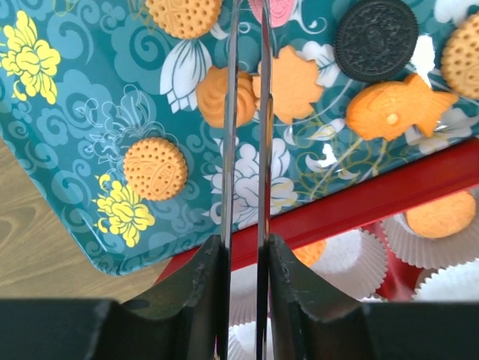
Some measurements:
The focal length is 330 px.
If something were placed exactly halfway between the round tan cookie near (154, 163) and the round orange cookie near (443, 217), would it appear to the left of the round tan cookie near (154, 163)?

No

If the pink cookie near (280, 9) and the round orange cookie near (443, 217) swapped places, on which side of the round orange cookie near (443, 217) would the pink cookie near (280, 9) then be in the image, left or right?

Right

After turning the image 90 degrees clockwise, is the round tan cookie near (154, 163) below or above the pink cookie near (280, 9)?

Above

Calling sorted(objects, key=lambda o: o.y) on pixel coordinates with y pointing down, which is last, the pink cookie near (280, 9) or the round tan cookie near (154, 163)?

The round tan cookie

